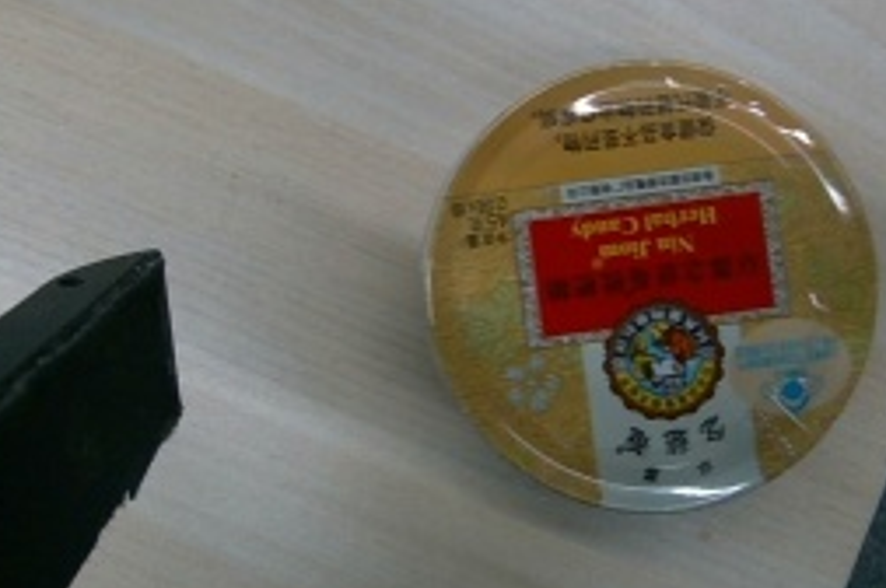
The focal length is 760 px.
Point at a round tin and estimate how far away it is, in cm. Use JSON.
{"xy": [653, 274], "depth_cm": 11.6}
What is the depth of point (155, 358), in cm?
8.4
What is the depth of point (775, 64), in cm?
14.1
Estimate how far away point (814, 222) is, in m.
0.12
